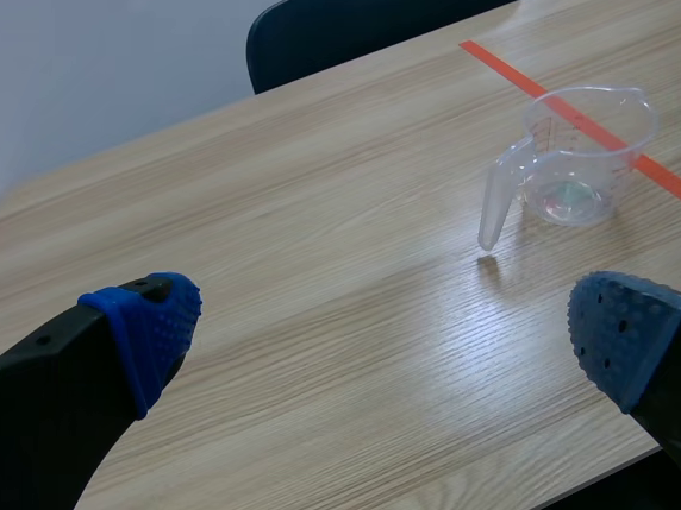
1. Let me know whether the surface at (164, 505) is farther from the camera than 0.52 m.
No.
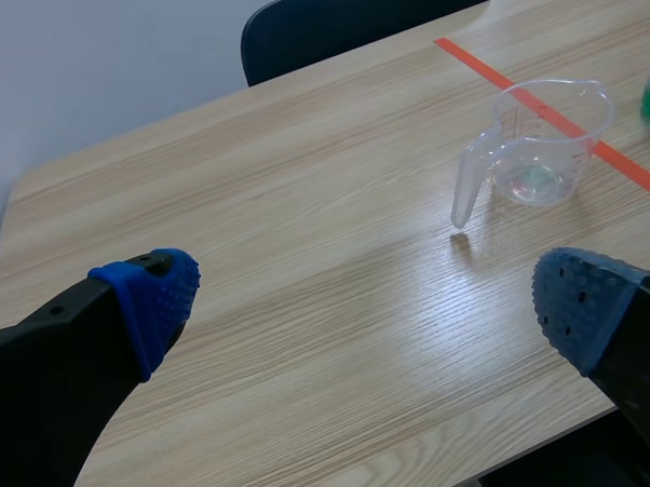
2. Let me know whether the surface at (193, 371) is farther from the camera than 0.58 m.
No.
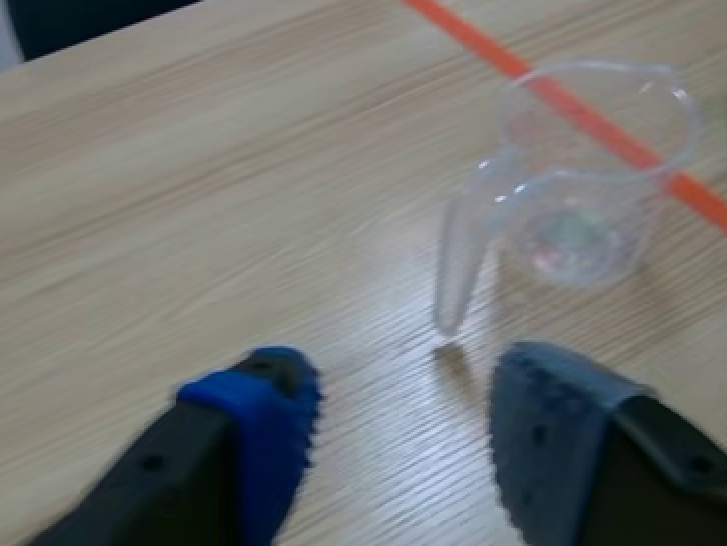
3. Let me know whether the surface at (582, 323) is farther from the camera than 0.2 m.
Yes.
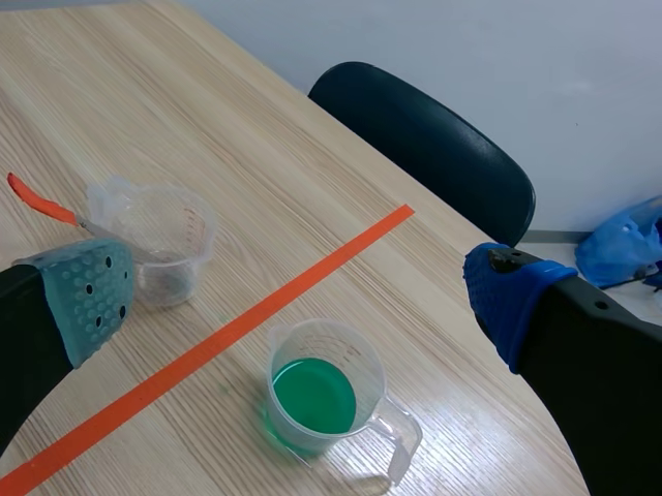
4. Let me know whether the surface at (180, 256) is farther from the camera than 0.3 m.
Yes.
